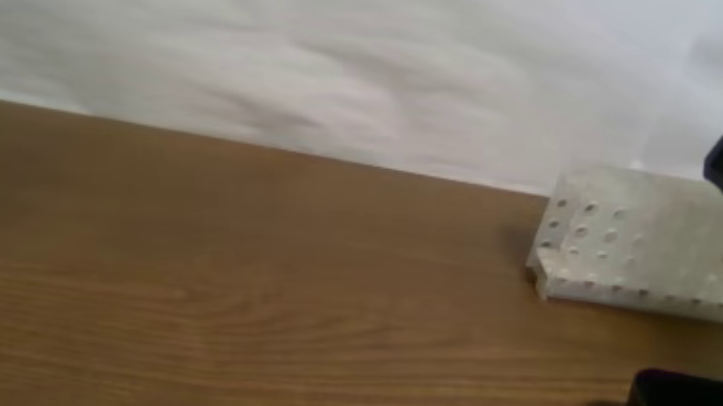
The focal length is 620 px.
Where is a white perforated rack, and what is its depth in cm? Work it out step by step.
Pixel: (645, 246)
Opposite edges: (661, 311), (681, 178)
Apparent size = sqrt((681 - 661)^2 + (311 - 178)^2) = 134 px
Actual size: about 10.3 cm
Distance from the camera = focal length * actual size / apparent size = 620 * 10.3 / 134 = 47.7 cm
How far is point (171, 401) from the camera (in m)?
0.332
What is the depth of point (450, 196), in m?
0.612
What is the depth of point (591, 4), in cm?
55.7
